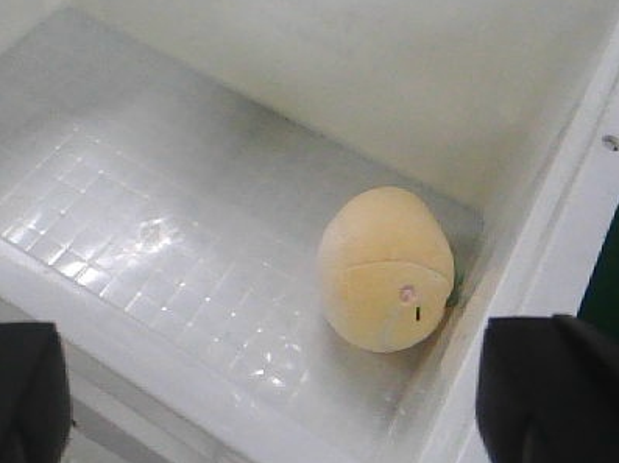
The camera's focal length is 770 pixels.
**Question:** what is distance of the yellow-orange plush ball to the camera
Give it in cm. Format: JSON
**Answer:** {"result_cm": 37.6}

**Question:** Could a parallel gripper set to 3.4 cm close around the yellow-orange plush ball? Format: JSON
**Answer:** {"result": false}

